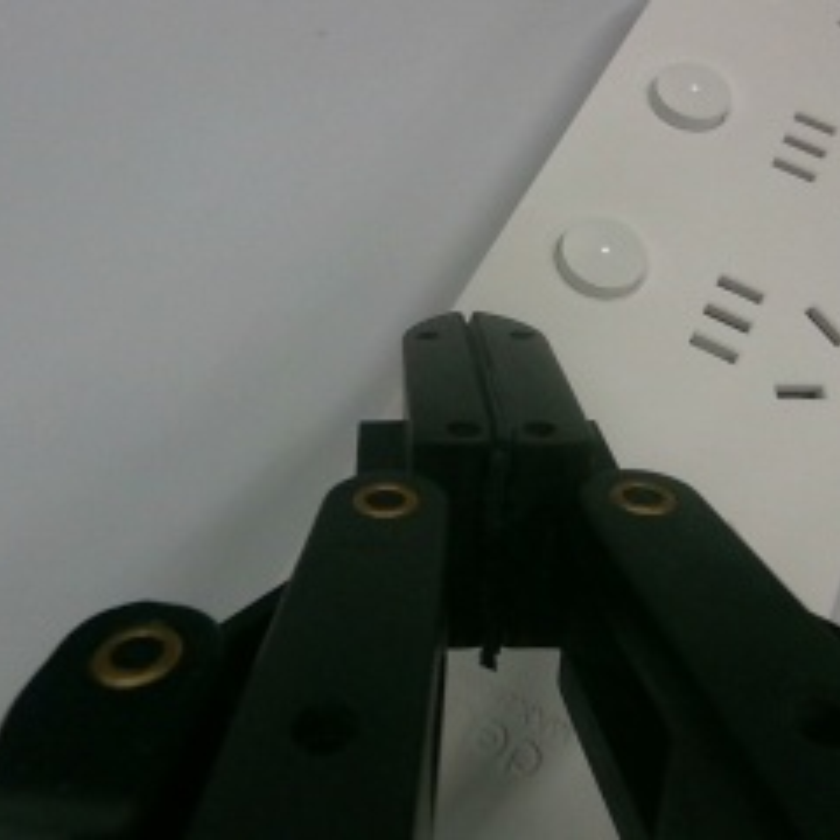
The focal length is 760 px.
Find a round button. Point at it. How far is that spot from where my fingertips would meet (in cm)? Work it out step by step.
Where the fingertips would meet: at (484, 433), depth ≈ 11.2 cm
Round button: at (691, 92), depth ≈ 13.8 cm
Ahead = object depth − fingertip depth = 13.8 − 11.2 = 2.6 cm
Right of the fingertips ≈ 4.0 cm
Down from the fingertips ≈ -6.2 cm
Straight-line distance = √(ahead² + right² + down²) = √(2.6² + 4.0² + (-6.2)²) = 7.8 cm
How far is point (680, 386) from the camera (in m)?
0.12
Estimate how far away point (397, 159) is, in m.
0.17
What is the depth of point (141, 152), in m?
0.17
